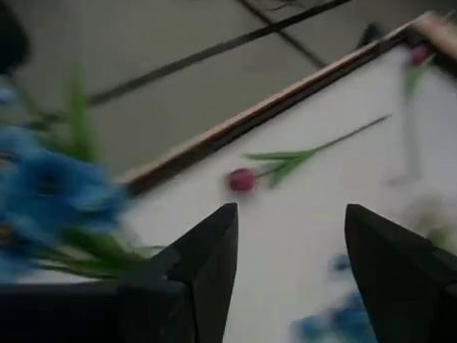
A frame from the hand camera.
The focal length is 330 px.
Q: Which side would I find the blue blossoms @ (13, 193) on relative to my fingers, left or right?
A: Left
